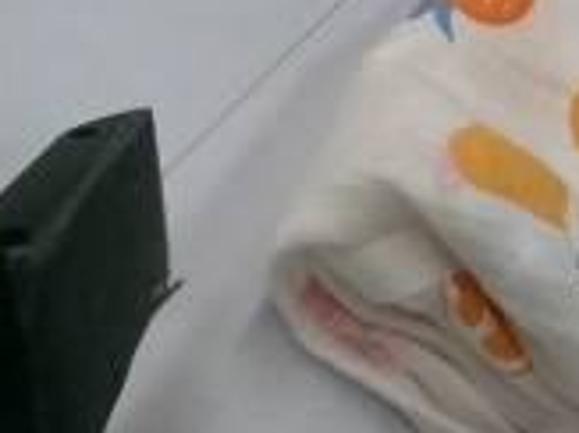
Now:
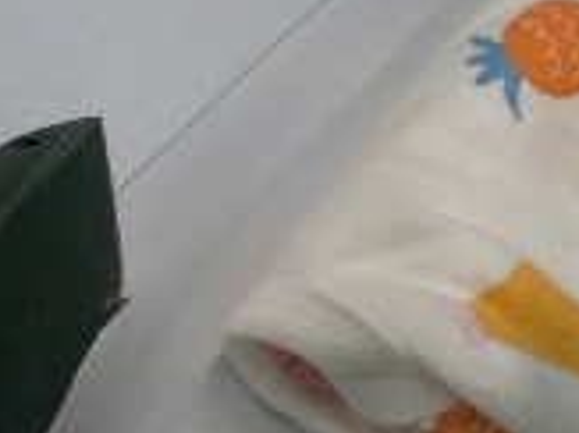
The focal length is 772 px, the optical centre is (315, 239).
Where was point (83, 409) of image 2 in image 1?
[139, 368]
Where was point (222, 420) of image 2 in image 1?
[265, 376]
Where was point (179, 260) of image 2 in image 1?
[220, 235]
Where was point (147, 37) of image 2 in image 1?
[182, 39]
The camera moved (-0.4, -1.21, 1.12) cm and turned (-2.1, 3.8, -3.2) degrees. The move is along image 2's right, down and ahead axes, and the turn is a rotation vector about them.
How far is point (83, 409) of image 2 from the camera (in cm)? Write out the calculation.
Same point in image 1: (139, 368)
Lens distortion: small
Without the rotation = (139, 368) rotated by (2.1, -3.8, 3.2) degrees = (79, 330)
Shift in y = 330 - 409 = -79 px
Pixels from centre = 330 - 239 = 91 px
Depth = (focal length * move down - pixels from centre * move ahead) / shift = (772 * (-1.21) - 91 * 1.12) / (-79) = (-934.12 - 101.92) / (-79) = -1036.04 / (-79) = 13.1 cm
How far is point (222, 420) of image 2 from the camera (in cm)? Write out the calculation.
Same point in image 1: (265, 376)
Lens distortion: small
Without the rotation = (265, 376) rotated by (2.1, -3.8, 3.2) degrees = (207, 343)
Shift in y = 343 - 420 = -77 px
Pixels from centre = 343 - 239 = 104 px
Depth = (focal length * move down - pixels from centre * move ahead) / shift = (772 * (-1.21) - 104 * 1.12) / (-77) = (-934.12 - 116.48) / (-77) = -1050.6 / (-77) = 13.6 cm
